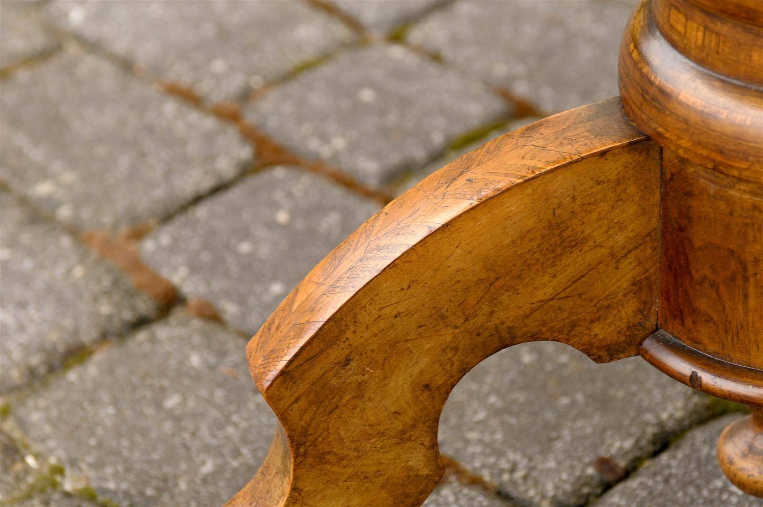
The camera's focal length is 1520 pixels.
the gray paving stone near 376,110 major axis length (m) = 0.200
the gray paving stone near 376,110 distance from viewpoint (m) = 1.177
